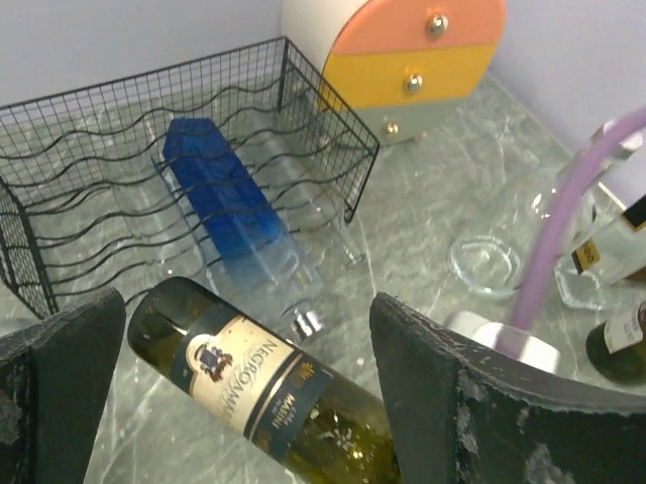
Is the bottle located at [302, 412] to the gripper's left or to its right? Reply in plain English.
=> Measured against the claw, the bottle located at [302, 412] lies right.
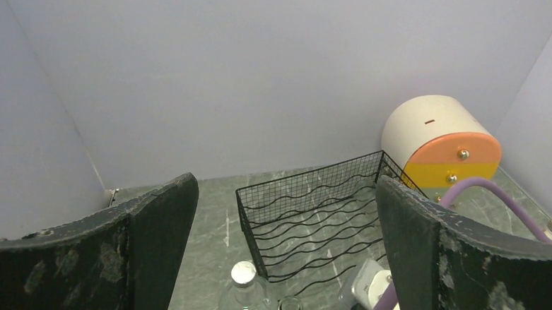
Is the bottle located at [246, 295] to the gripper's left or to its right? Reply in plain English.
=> Measured against the claw, the bottle located at [246, 295] lies left.
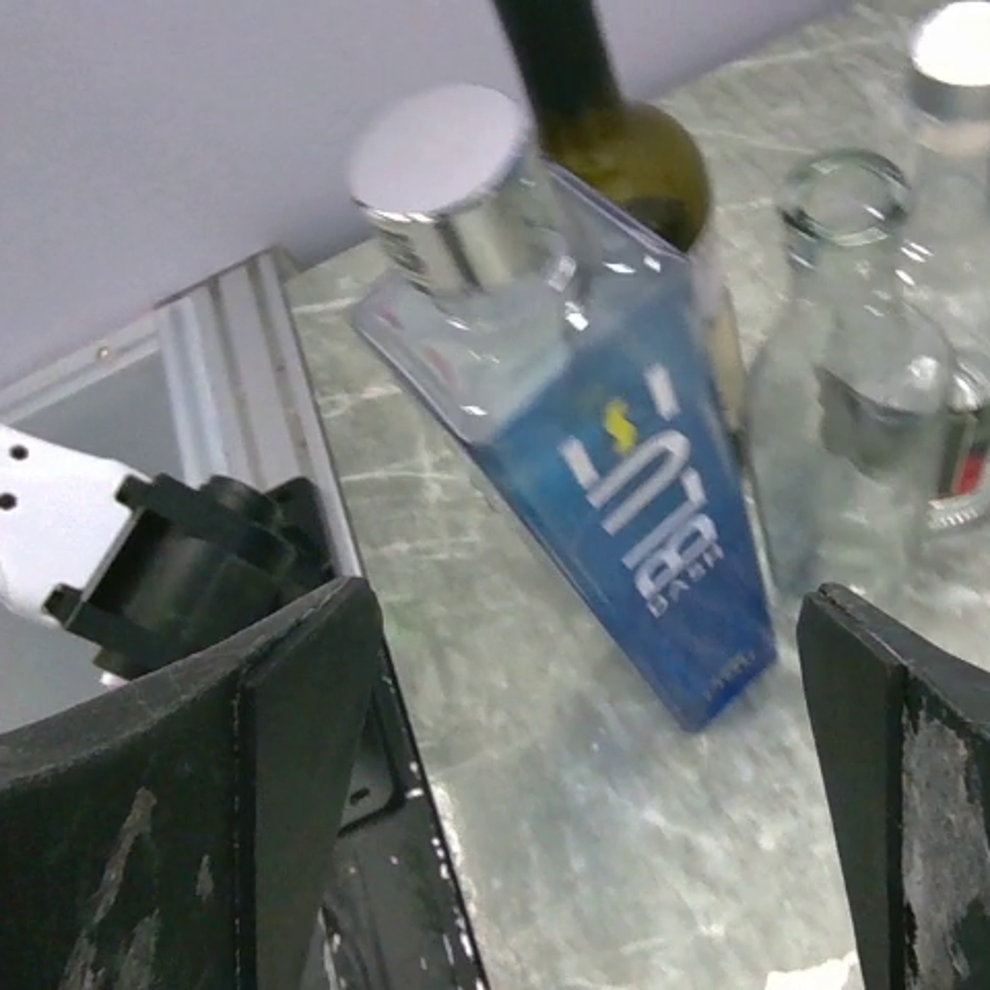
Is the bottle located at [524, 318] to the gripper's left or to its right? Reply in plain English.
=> Measured against the claw, the bottle located at [524, 318] lies left.
